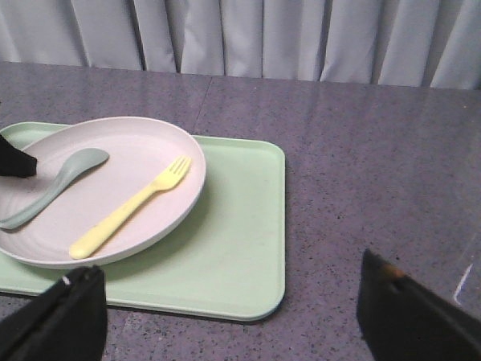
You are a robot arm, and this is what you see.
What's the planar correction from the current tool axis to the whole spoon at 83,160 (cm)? Left by 16.7 centimeters / down by 6.7 centimeters
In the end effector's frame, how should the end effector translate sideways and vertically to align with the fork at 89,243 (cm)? Left by 13.0 centimeters / down by 11.4 centimeters
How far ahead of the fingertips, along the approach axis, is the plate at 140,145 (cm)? 38.0 centimeters
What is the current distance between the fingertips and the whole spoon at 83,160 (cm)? 39.0 centimeters
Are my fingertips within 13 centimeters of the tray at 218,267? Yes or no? No
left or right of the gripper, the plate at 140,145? Left
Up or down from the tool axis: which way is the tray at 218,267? Down
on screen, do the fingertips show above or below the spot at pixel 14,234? Below
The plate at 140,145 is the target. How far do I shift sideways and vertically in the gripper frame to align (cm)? Left by 10.6 centimeters / down by 5.7 centimeters
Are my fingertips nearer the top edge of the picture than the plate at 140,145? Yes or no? No
